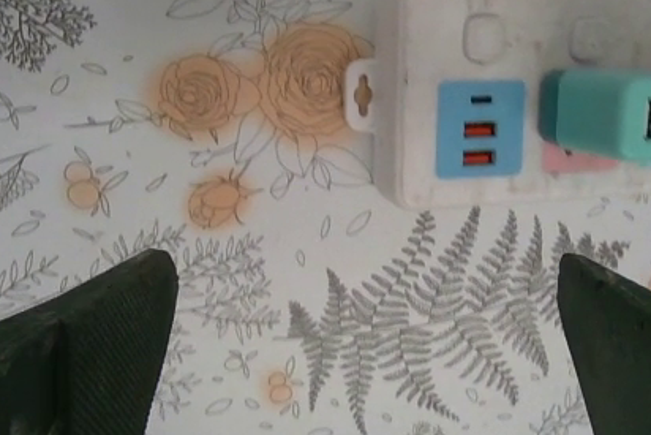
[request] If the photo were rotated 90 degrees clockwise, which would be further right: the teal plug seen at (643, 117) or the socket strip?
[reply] The socket strip
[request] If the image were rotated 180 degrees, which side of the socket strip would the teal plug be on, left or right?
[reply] Left
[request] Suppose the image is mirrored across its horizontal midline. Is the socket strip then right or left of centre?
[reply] Right
